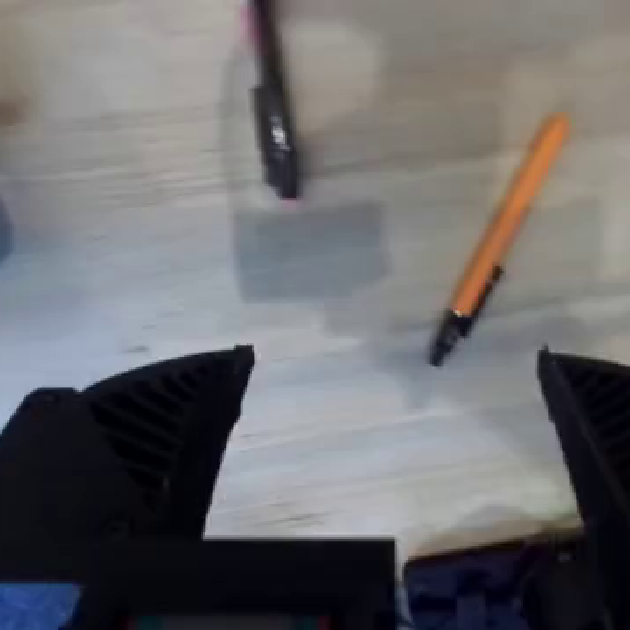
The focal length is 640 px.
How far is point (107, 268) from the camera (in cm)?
32.6
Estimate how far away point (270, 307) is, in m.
0.34
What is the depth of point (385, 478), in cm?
38.3
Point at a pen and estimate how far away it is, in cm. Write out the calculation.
Pixel: (482, 273)
Endpoints: (437, 365), (562, 114)
Size in the image = √((562 − 437)² + (365 − 114)²) = 280 px
Real size ≈ 14.7 cm
Depth = focal length × real size / size in the image = 640 × 14.7 / 280 = 33.6 cm
